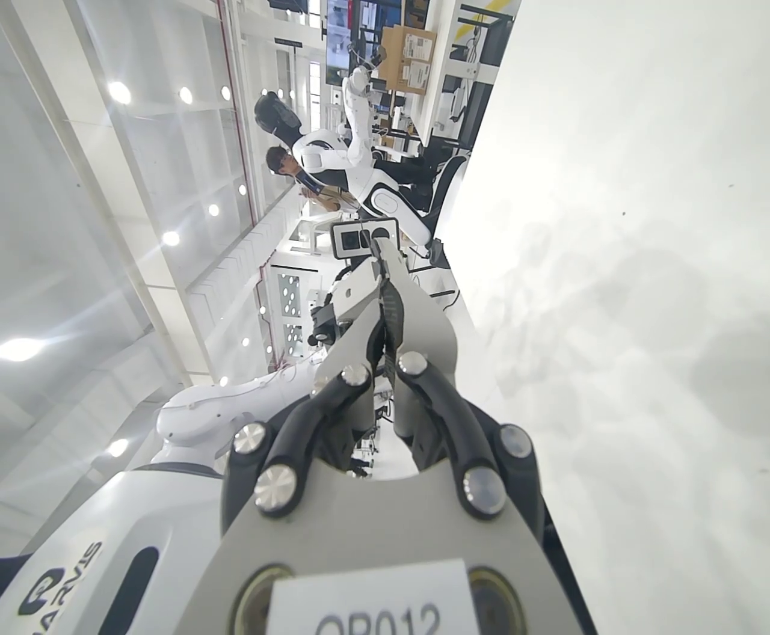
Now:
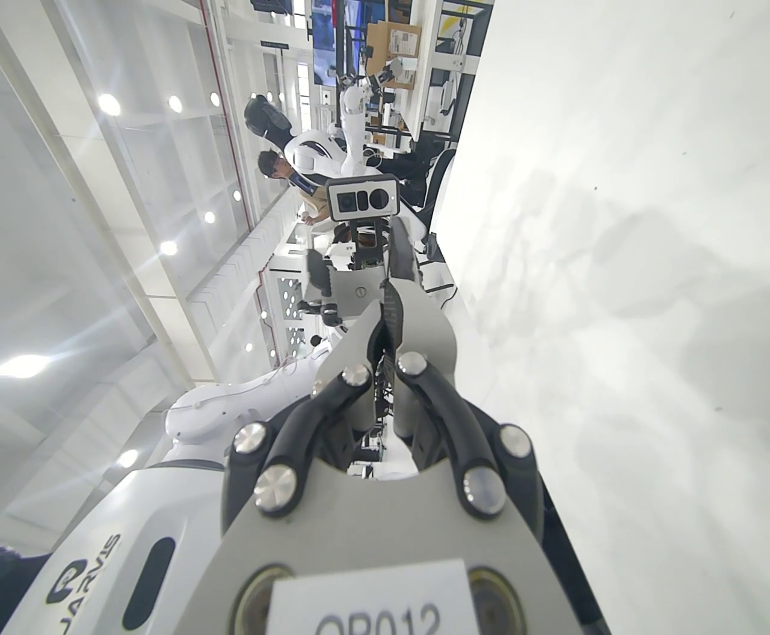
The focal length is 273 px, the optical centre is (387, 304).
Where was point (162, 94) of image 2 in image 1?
[173, 84]
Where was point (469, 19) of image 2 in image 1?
[484, 28]
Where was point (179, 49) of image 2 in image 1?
[193, 40]
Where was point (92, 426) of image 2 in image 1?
[84, 414]
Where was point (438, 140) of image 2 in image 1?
[447, 146]
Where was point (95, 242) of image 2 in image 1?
[98, 228]
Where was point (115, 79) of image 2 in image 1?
[126, 66]
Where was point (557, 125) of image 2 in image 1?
[579, 147]
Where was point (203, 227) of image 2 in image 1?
[206, 219]
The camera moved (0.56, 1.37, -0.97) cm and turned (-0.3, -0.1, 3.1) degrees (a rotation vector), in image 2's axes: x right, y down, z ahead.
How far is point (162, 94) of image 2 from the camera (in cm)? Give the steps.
Same point in image 1: (173, 84)
Lens distortion: too large to triangulate
Depth by eye: about 358.2 cm
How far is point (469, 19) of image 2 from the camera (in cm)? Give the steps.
Same point in image 1: (484, 28)
Lens distortion: small
With the camera's turn undone = (484, 28) rotated by (0.3, 0.1, -3.1) degrees = (470, 20)
Parallax in x = 470 - 469 = 1 px, too small to triangulate
Depth by eye: about 199.3 cm
